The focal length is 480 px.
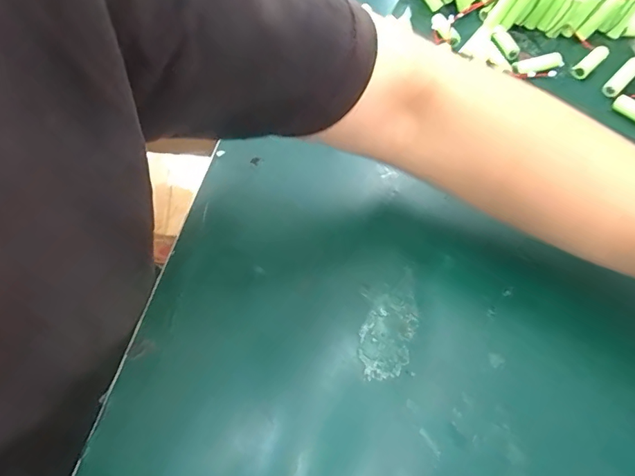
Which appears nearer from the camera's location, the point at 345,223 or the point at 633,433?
the point at 633,433

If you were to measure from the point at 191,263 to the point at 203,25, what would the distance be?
0.169m

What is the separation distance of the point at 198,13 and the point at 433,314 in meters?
0.221

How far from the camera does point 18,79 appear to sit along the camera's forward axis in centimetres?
19.1

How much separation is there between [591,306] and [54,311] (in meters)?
0.329

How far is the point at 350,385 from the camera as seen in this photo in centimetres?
28.1

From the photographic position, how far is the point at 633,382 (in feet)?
0.926

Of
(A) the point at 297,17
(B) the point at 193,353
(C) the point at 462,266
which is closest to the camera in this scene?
(A) the point at 297,17

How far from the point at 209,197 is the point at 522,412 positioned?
10.25 inches

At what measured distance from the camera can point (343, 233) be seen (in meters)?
0.357

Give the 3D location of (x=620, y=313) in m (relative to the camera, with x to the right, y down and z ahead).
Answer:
(0.199, 0.049, 0.307)

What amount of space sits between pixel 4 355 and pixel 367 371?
0.196 m

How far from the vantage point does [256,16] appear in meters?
0.215

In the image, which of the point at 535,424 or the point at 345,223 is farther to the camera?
the point at 345,223

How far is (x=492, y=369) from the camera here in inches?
11.33

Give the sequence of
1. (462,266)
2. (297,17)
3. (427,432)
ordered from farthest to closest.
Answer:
(462,266), (427,432), (297,17)

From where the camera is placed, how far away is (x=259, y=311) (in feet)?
1.026

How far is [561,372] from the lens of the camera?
11.31 inches

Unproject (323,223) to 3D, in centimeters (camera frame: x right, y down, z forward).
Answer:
(0.4, -1.1, 36.5)

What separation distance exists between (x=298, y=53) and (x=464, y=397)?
0.211 meters

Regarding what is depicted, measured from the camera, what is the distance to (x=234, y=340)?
11.78 inches

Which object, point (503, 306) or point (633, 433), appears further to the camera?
point (503, 306)

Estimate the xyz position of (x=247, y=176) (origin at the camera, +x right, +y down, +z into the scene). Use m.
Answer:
(-0.056, -0.050, 0.386)
